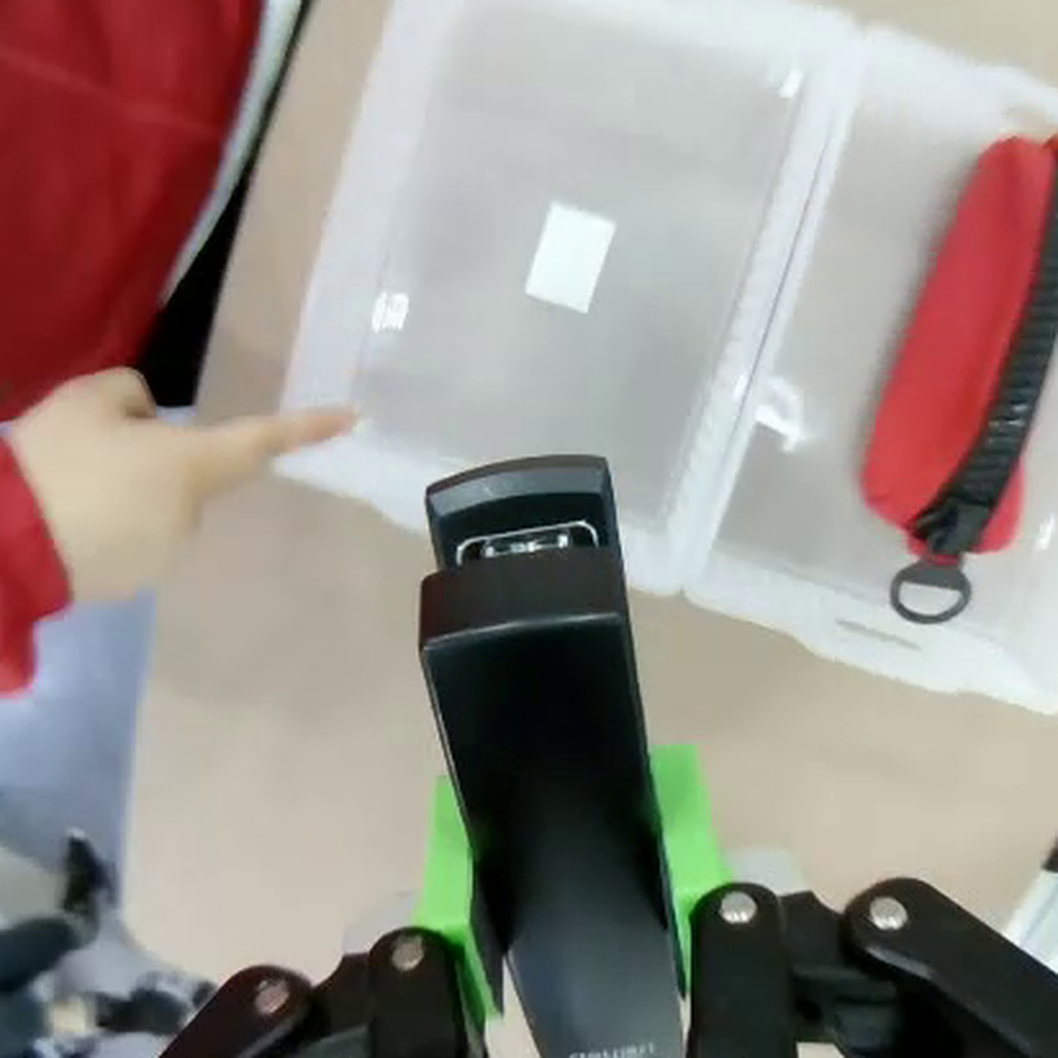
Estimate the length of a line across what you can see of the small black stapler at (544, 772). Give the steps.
True span ≈ 2.6 cm
Edges: (455, 786), (648, 757)
Apparent span = √((648 − 455)² + (786 − 757)²) = 195 px
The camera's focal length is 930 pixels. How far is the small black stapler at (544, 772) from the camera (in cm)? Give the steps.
Depth = focal length × true span / apparent span = 930 × 2.6 / 195 = 12.4 cm
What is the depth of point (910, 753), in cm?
51.6
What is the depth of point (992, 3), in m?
0.407
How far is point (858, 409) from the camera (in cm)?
47.6
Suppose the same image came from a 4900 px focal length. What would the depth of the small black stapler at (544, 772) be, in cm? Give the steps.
Depth = focal length × true span / apparent span = 4900 × 2.6 / 195 = 65.3 cm
